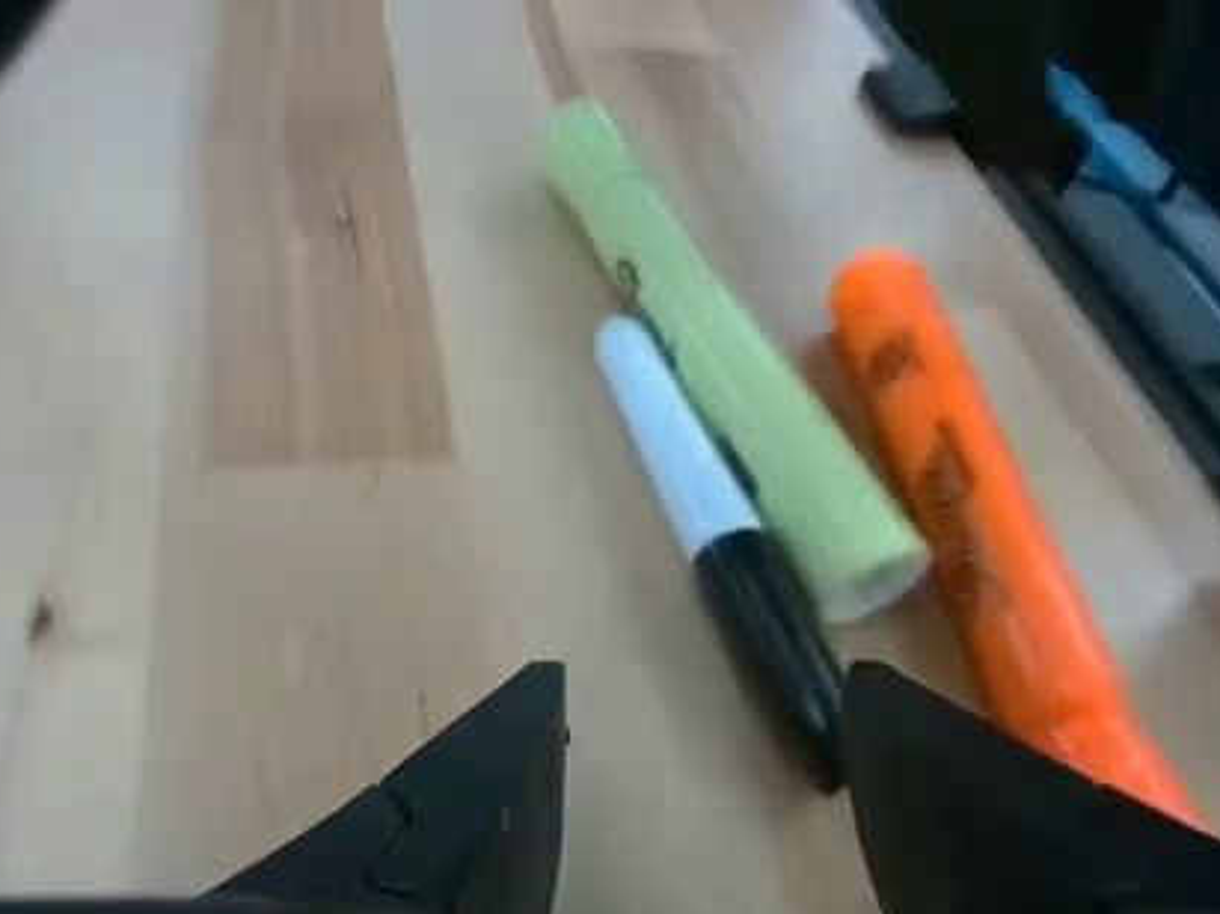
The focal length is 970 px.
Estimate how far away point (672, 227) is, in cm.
17.3
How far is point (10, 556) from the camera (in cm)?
12.6
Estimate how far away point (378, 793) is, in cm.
7.3
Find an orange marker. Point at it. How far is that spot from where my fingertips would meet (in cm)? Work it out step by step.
Where the fingertips would meet: pixel (713, 711), depth ~ 11.0 cm
Orange marker: pixel (1043, 657), depth ~ 13.2 cm
Forward = object depth - fingertip depth = 13.2 - 11.0 = 2.2 cm
Right of the fingertips ~ 4.8 cm
Down from the fingertips ~ -0.3 cm
Total distance = sqrt(forward**2 + right**2 + down**2) = sqrt(2.2**2 + 4.8**2 + (-0.3)**2) = 5.3 cm
